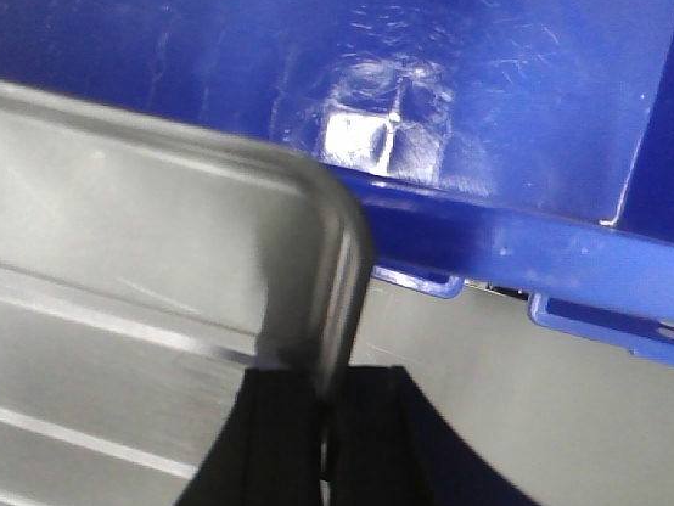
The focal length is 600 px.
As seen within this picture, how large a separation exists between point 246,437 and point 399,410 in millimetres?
24

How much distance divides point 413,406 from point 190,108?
0.234 m

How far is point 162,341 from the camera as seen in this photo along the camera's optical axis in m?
0.136

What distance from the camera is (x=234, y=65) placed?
0.941 feet

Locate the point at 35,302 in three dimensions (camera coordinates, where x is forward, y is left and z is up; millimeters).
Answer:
(139, 71, -12)

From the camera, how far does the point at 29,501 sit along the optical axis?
15.8 centimetres

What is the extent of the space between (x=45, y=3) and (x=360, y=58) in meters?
0.159

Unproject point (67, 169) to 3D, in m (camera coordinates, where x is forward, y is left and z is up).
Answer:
(0.125, 0.057, 0.018)

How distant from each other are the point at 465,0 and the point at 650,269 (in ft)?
0.622

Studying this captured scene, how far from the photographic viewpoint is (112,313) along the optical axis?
0.135 m

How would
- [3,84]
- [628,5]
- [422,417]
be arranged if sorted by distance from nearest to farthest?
[422,417] < [3,84] < [628,5]

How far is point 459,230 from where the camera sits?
5.06 inches

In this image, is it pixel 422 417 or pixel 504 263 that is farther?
pixel 504 263

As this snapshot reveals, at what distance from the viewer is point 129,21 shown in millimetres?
290

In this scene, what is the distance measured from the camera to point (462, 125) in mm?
279

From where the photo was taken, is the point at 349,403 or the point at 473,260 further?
the point at 473,260

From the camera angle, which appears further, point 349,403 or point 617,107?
point 617,107

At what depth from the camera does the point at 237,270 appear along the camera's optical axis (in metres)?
0.126

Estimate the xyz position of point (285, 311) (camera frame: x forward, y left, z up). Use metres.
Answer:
(0.121, 0.011, -0.012)

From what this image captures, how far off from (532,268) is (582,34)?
0.186 metres

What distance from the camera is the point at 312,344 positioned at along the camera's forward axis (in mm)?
114

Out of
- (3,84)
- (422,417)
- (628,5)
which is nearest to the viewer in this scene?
(422,417)
